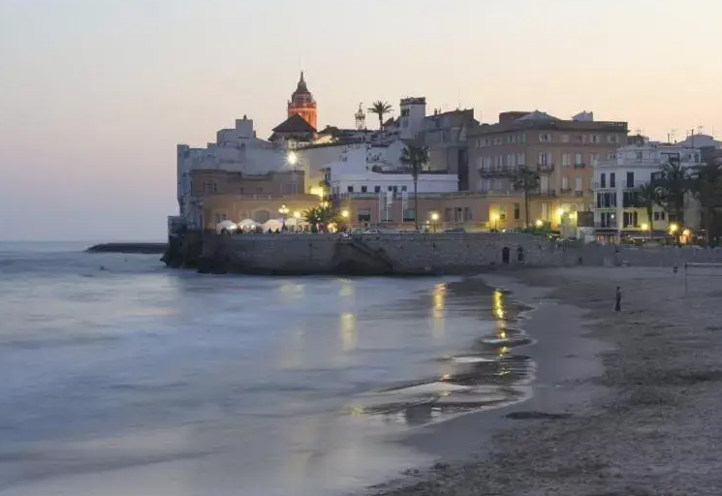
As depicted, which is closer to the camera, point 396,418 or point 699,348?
point 396,418

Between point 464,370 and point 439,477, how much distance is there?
1396 centimetres

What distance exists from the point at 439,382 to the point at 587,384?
4.45m

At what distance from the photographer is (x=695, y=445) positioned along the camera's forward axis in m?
15.5

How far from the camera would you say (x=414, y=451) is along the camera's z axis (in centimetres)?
1777

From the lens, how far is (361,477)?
52.9ft

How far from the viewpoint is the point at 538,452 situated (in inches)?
638

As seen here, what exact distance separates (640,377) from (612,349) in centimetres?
697

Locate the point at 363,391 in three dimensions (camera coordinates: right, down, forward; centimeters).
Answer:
(7, 367, 2641)

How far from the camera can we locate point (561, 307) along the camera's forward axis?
162ft

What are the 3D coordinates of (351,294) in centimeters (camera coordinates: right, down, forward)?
(-64, 302, 6788)

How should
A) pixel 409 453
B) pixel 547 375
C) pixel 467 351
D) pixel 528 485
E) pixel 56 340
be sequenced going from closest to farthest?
pixel 528 485, pixel 409 453, pixel 547 375, pixel 467 351, pixel 56 340

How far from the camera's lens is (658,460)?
14.6 meters

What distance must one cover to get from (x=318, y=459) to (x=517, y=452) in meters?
3.53

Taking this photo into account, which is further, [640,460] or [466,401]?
[466,401]

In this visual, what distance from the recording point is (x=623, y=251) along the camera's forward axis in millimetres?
77206

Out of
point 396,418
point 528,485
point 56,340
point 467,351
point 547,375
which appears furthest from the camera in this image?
point 56,340

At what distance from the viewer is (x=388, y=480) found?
15733 mm

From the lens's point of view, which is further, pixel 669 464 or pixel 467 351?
pixel 467 351

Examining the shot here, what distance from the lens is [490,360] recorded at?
31.2 meters

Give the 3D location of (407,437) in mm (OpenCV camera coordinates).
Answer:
(862, 3513, 19241)

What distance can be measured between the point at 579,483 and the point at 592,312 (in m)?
32.1

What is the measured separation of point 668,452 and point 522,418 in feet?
16.6
